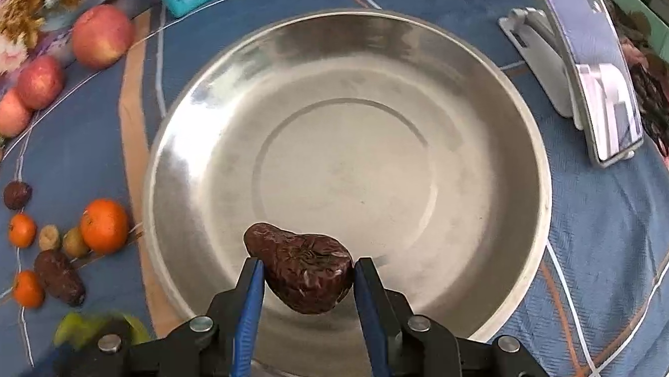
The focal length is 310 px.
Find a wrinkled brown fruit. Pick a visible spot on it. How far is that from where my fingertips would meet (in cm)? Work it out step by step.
Where the fingertips would meet: pixel (308, 272), depth ≈ 12.9 cm
Wrinkled brown fruit: pixel (308, 269), depth ≈ 11.1 cm
Forward = object depth - fingertip depth = 11.1 - 12.9 = -1.8 cm
Right of the fingertips ≈ 0.0 cm
Down from the fingertips ≈ -0.6 cm
Distance = √(forward² + right² + down²) = √((-1.8)² + 0.0² + (-0.6)²) = 1.9 cm
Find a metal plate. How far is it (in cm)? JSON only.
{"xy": [366, 129], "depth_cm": 18.7}
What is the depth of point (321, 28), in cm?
19.5
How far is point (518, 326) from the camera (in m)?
0.126
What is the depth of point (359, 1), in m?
0.234
